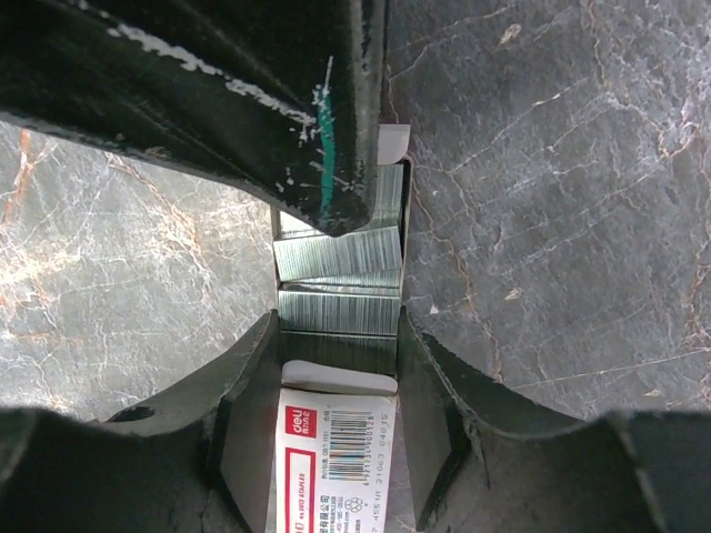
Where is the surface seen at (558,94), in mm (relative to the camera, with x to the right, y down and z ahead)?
(54, -46, 129)

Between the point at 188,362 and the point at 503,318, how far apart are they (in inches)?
4.17

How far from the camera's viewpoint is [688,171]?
0.435 ft

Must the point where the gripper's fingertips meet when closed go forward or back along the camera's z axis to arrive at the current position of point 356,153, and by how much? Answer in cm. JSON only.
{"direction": "back", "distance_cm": 6.3}

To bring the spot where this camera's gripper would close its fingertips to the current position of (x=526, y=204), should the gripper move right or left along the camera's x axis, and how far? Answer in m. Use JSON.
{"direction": "right", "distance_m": 0.054}

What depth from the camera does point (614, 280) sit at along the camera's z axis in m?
0.144

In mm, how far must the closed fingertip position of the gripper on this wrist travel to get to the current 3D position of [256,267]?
32

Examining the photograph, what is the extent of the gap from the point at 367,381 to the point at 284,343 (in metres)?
0.027

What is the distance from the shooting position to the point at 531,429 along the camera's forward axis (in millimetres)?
66

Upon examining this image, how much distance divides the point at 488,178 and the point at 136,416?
0.108m

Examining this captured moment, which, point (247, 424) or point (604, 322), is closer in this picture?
point (247, 424)

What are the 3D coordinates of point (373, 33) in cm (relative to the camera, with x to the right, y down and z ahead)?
(0.2, -3.2, 6.5)

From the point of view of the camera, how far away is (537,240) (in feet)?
0.464

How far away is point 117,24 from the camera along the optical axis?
0.196 ft

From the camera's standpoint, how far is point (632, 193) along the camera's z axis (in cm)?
13.5

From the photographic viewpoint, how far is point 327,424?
0.145m

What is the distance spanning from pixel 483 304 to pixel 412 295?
0.87 inches

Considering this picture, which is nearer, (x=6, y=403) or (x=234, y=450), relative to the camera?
(x=234, y=450)

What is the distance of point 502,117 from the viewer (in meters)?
0.131

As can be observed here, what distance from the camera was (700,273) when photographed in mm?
141

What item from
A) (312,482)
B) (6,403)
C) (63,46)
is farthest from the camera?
(6,403)

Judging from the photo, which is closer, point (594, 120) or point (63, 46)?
point (63, 46)

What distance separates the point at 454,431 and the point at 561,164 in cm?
9.4

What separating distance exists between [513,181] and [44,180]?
0.142 meters

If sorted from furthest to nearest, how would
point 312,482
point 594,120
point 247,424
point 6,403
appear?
point 6,403 → point 312,482 → point 594,120 → point 247,424

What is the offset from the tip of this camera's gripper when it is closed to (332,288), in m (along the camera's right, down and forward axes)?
(-0.002, -0.011, -0.010)

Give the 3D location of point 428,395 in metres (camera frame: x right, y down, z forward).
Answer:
(0.014, 0.024, 0.090)
